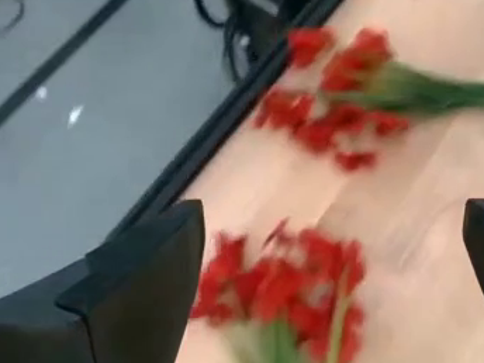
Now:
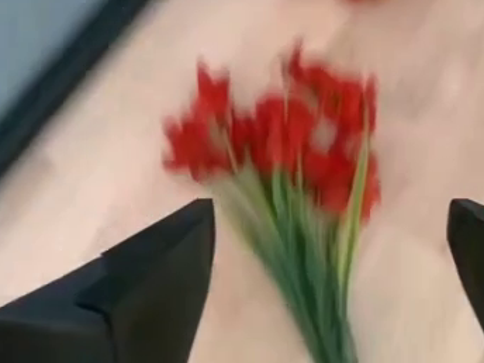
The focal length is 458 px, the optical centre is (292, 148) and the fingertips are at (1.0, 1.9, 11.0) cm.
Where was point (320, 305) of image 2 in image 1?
out of view
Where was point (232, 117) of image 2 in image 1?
[243, 275]
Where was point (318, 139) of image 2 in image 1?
[305, 296]
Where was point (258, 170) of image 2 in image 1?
[259, 319]
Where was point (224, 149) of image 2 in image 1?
[234, 300]
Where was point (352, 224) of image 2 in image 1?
out of view
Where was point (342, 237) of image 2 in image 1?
out of view
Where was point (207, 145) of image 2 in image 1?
[220, 297]
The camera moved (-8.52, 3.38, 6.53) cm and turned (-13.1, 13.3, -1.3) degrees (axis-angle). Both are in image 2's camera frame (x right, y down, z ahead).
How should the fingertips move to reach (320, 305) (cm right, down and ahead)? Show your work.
Match in image 1: out of view, so can't triangulate
Depth by eye: about 26.1 cm
Right of the camera = (x - centre x) * depth / focal length = (320 - 292) * 26.1 / 458 = 1.6 cm
Down from the camera = (y - centre y) * depth / focal length = (305 - 148) * 26.1 / 458 = 8.9 cm
Offset = (right, down, depth) - fingertips = (1.6, 8.9, 26.1) - (1.0, 1.9, 11.0) = (0.6, 7.0, 15.1) cm
Between the fingers? no
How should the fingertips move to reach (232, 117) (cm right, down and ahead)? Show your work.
Match in image 1: (243, 275)
Lens distortion: small
Without the rotation = (243, 275) rotated by (13.1, -13.3, 1.3) degrees = (132, 168)
Shift in x = 132 - 232 = -100 px
Pixels from centre = 132 - 292 = -160 px
Depth = (focal length * move right - pixels from centre * move ahead) / shift = (458 * (-8.52) - (-160) * 6.53) / (-100) = (-3902.16 - (-1044.8)) / (-100) = -2857.36 / (-100) = 28.6 cm
Right of the camera = (x - centre x) * depth / focal length = (232 - 292) * 28.6 / 458 = -3.7 cm
Down from the camera = (y - centre y) * depth / focal length = (117 - 148) * 28.6 / 458 = -1.9 cm
Offset = (right, down, depth) - fingertips = (-3.7, -1.9, 28.6) - (1.0, 1.9, 11.0) = (-4.7, -3.8, 17.6) cm
Between the fingers? no
